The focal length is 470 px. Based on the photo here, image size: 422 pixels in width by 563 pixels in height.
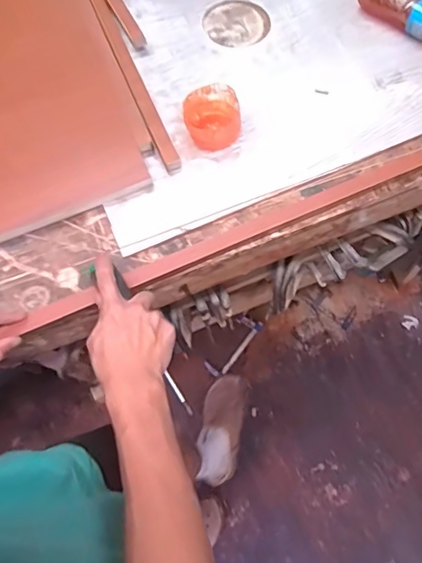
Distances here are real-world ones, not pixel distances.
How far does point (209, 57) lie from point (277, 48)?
0.377 feet

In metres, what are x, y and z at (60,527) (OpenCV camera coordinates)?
(-0.141, 0.240, 0.531)

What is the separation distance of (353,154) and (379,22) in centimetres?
27.6

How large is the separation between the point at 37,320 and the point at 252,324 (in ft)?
2.880

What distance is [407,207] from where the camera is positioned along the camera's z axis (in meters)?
0.701

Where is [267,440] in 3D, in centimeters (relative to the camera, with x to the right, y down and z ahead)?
(17.2, 43.1, 133.6)

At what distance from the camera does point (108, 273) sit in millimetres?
569

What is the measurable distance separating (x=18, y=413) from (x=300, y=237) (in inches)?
40.35

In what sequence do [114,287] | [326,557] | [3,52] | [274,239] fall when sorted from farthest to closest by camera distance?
[326,557] → [3,52] → [274,239] → [114,287]

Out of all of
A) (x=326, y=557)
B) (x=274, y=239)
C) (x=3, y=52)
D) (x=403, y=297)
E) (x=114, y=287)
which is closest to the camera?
(x=114, y=287)

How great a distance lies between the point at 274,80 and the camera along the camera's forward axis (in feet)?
2.356

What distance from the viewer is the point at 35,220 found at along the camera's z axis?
66.8cm

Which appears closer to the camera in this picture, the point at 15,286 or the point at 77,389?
the point at 15,286

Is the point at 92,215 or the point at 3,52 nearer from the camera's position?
the point at 92,215

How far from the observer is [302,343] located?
1396mm

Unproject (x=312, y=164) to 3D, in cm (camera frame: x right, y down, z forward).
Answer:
(15.3, -17.5, 65.9)

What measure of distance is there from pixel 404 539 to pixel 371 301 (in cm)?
63.5

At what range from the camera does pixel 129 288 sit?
61.9 centimetres

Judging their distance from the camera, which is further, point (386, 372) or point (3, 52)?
point (386, 372)

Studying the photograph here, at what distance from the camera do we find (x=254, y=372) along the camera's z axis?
1.389 metres

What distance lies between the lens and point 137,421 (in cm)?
47.4

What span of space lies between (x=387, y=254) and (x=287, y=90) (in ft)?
1.345

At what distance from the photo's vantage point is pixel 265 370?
138.9 centimetres
